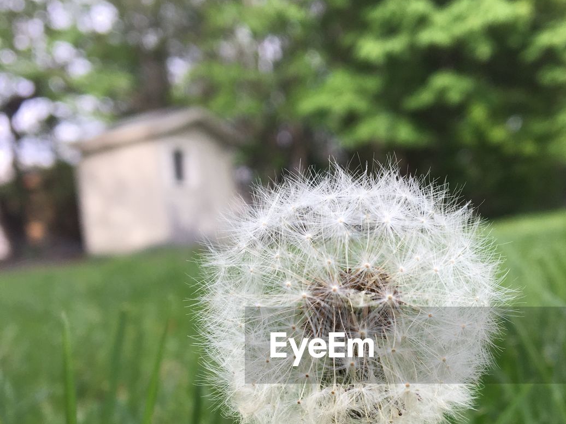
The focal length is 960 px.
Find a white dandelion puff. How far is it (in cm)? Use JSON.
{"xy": [354, 292], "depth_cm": 14.1}
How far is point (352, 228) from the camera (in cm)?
14.9
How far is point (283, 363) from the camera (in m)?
0.148
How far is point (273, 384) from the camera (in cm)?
14.8
